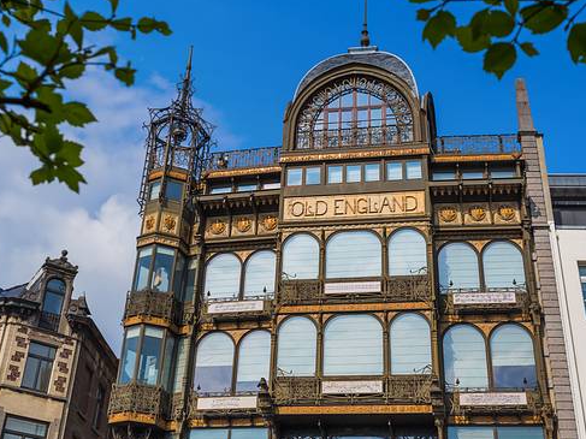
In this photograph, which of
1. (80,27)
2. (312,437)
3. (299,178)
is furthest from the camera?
(299,178)

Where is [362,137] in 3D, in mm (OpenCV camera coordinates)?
(2631, -3084, 29754)

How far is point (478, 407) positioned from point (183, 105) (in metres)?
16.7

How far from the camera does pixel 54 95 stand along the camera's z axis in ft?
17.5

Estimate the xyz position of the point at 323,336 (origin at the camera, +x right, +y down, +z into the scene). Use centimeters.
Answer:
(100, 386, 2617)

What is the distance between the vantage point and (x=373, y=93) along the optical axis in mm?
30413

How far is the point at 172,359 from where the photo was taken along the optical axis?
90.4 ft

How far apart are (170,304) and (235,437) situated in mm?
5172

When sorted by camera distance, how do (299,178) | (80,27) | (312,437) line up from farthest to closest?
(299,178), (312,437), (80,27)

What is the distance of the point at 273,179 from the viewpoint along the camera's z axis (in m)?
30.3

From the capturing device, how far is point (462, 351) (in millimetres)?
25506

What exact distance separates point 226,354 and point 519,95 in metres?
14.8

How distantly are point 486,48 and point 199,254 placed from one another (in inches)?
974

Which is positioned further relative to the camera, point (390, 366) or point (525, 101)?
point (525, 101)

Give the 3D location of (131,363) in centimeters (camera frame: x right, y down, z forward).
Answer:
(-538, 483, 2693)

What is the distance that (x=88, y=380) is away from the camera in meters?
35.9

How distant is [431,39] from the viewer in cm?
524

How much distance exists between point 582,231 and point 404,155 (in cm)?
681

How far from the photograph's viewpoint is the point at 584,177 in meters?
31.1

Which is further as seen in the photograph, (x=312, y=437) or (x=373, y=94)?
(x=373, y=94)

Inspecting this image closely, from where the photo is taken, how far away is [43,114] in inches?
214

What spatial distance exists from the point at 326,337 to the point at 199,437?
17.2 ft
